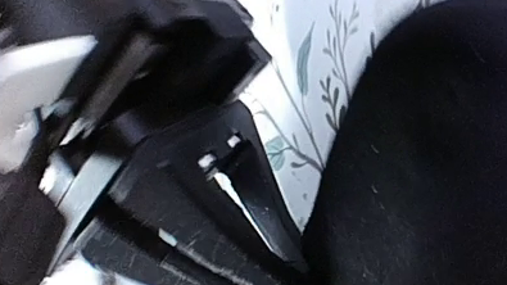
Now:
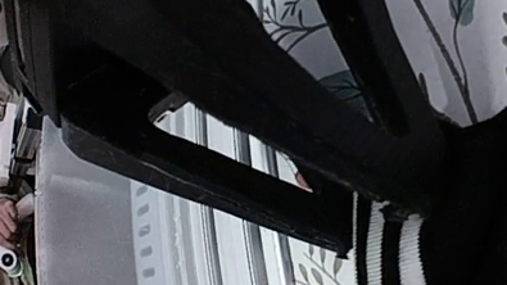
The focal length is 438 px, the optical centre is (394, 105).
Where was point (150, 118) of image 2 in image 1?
moved
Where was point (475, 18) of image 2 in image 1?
[309, 89]
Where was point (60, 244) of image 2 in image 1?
out of view
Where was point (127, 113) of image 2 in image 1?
moved
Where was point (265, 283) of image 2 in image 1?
out of view
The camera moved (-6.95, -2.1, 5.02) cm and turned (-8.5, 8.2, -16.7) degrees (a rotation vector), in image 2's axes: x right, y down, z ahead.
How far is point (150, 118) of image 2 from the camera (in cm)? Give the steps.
In image 1: it moved, so can't triangulate
Depth: about 8.8 cm
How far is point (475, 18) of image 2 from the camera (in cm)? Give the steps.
In image 1: (309, 89)
Lens distortion: small
With the camera's turn undone = (309, 89) rotated by (8.5, -8.2, 16.7) degrees = (258, -13)
Parallax in x = 258 - 475 = -217 px
Pixels from centre = 258 - 394 = -136 px
Depth = (focal length * move right - pixels from centre * move ahead) / parallax = (438 * (-6.95) - (-136) * 5.02) / (-217) = (-3044.1 - (-682.72)) / (-217) = -2361.38 / (-217) = 10.9 cm
